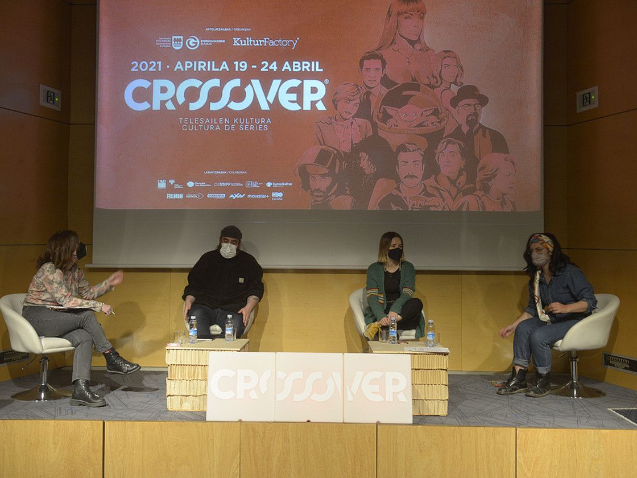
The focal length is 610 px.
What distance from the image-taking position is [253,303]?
184 inches

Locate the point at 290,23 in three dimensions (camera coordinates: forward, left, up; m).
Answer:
(5.11, 0.23, 1.80)

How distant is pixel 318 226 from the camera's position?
5.13 metres

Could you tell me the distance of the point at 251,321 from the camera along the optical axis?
472 cm

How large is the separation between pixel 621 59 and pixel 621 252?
148 cm

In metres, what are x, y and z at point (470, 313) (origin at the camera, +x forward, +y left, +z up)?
(5.26, -1.29, -0.63)

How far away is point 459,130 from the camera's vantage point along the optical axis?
5145 millimetres

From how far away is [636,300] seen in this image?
4.69 m

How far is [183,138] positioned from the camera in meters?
5.09

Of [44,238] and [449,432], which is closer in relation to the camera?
[449,432]

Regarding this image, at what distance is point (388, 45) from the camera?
5131 mm

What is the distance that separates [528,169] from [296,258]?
2.07 m

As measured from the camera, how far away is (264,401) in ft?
9.88

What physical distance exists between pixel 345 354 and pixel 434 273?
2.35 meters

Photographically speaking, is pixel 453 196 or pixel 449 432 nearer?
pixel 449 432

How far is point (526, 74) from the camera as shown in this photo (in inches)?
203

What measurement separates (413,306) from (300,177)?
1446mm

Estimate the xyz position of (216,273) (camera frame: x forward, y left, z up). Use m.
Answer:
(4.81, 0.81, -0.27)

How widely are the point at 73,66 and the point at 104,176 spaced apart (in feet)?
3.51

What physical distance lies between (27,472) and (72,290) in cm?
163

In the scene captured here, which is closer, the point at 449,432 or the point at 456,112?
the point at 449,432
